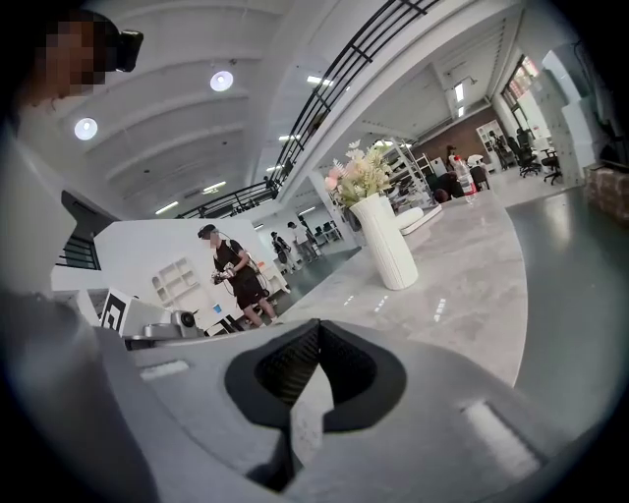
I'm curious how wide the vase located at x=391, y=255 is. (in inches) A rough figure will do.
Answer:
roughly 3 inches
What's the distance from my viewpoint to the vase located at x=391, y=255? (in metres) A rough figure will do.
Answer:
roughly 0.32 metres
